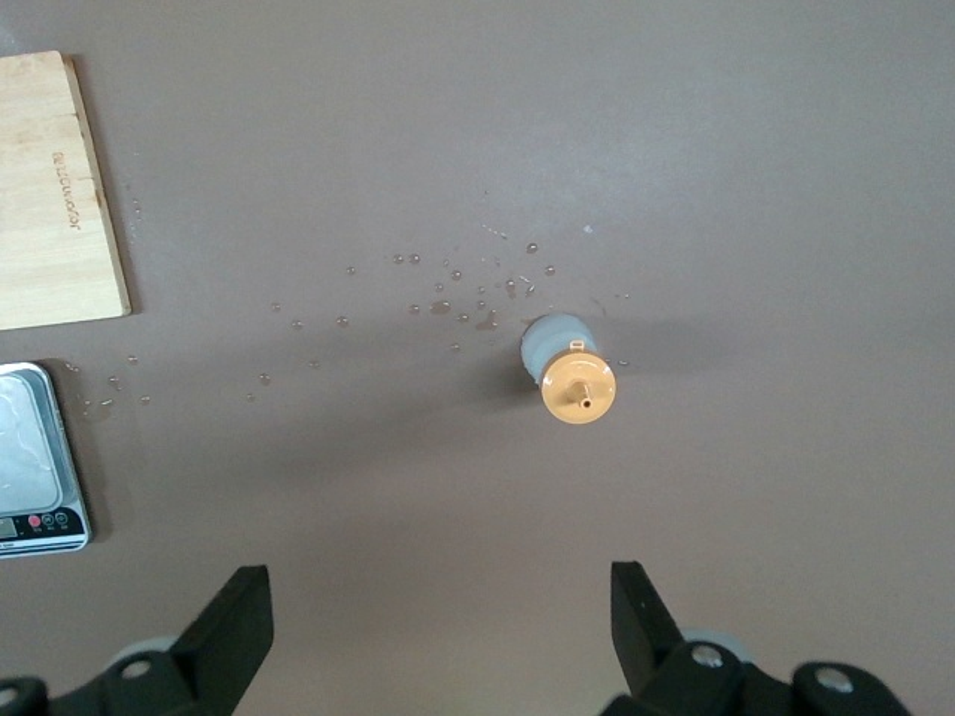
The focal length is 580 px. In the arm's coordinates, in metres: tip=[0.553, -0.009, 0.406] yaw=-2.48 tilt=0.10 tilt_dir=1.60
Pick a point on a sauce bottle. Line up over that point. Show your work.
Sauce bottle: at (575, 381)
Spot straight below the gripper: (489, 339)
Error right in the image ≈ 0.065 m
Error up in the image ≈ -0.004 m
Image right, in the arm's axes = (cos(yaw), sin(yaw)) = (cos(-2.48), sin(-2.48)) = (-0.789, -0.614)
Image up, in the arm's axes = (-sin(yaw), cos(yaw)) = (0.614, -0.789)
Move = error right × image right + error up × image up = 0.065 × (-0.789, -0.614) + (-0.004) × (0.614, -0.789) = (-0.054, -0.037) m
New position = tip + move = (0.553, -0.009) + (-0.054, -0.037) = (0.499, -0.046) m
Distance to move = √((-0.054)² + (-0.037)²) = 0.065 m
Lined up to begin with (within 0.02 m)? 0.065 ≥ 0.02, so no
